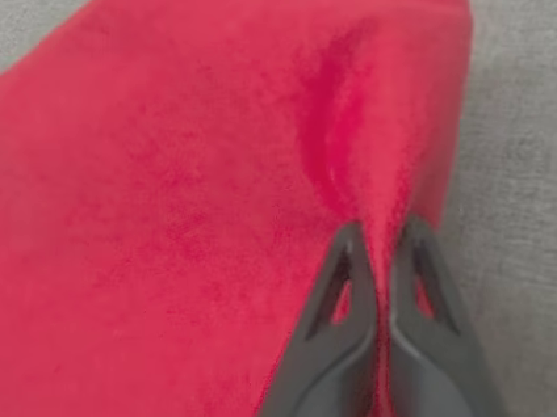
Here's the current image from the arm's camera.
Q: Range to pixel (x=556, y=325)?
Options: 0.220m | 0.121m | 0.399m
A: 0.121m
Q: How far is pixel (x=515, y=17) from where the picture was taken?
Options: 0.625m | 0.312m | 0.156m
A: 0.156m
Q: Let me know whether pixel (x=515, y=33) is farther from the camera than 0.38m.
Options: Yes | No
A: No
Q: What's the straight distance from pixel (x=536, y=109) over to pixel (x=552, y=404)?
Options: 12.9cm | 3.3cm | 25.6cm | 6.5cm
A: 6.5cm
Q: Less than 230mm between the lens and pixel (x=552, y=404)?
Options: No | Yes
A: Yes
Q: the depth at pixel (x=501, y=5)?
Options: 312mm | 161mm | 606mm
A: 161mm
